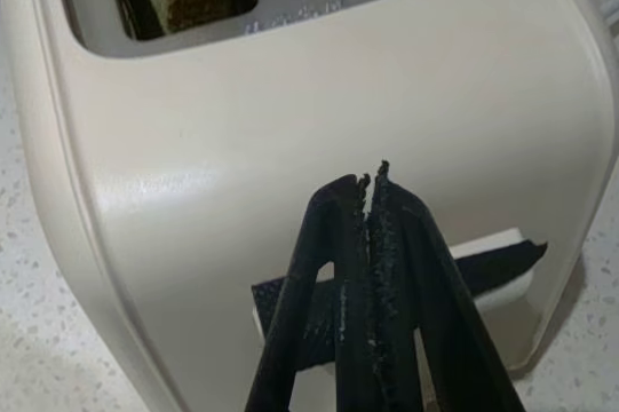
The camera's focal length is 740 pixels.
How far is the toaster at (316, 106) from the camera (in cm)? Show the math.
Real size ≈ 11.9 cm
Edges: (26, 157), (615, 55)
Size in the image = √((615 − 26)² + (157 − 55)²) = 598 px
Distance from the camera = focal length × real size / size in the image = 740 × 11.9 / 598 = 14.7 cm
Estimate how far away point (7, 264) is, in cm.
30.4
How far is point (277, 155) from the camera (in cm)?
13.9
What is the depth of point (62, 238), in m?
0.14
